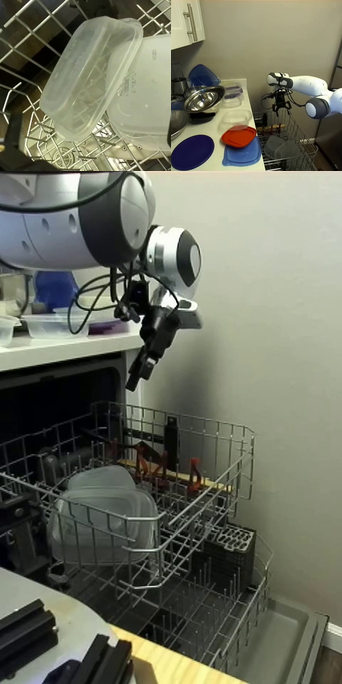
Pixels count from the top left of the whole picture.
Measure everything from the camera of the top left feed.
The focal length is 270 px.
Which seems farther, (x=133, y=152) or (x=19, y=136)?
(x=133, y=152)

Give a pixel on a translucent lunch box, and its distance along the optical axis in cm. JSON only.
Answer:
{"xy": [82, 78], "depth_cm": 40.5}

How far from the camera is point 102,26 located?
416mm

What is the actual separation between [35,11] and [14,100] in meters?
0.481

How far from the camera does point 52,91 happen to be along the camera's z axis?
0.419m

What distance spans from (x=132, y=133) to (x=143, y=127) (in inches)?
0.85

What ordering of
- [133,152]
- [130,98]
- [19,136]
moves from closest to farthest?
[19,136]
[130,98]
[133,152]

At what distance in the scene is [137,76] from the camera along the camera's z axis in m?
0.400

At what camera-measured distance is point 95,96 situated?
16.33 inches

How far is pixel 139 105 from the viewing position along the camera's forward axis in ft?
1.274

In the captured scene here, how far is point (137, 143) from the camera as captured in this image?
16.08 inches

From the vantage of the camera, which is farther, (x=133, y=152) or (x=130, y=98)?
(x=133, y=152)

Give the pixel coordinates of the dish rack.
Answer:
(3, 31)

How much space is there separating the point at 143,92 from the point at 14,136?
11.37 inches

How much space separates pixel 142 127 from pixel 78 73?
0.119 metres

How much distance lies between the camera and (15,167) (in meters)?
0.095

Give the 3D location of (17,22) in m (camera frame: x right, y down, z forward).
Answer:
(-0.365, -0.336, 1.406)

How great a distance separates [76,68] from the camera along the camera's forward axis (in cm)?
41.2

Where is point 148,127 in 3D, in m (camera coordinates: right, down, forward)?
(0.085, 0.058, 0.378)
